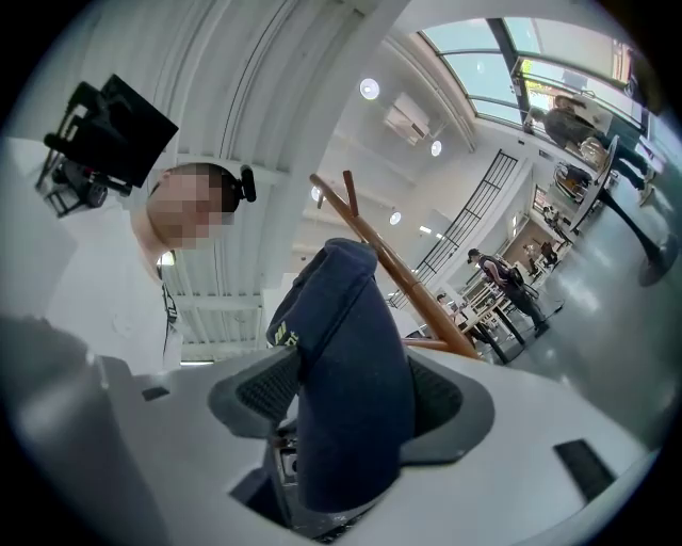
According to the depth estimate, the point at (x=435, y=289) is 5.78 meters from the camera.
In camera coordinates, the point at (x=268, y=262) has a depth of 2.06 meters.
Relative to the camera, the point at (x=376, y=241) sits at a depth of 0.30 meters.
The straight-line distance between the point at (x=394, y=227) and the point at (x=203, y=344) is 7.58 meters.
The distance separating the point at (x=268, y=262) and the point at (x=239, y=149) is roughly 1.38 meters.
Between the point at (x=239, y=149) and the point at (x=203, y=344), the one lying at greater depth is the point at (x=203, y=344).
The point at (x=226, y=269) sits 2.01 meters from the camera.
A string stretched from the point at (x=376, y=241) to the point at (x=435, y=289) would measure 6.65 meters.
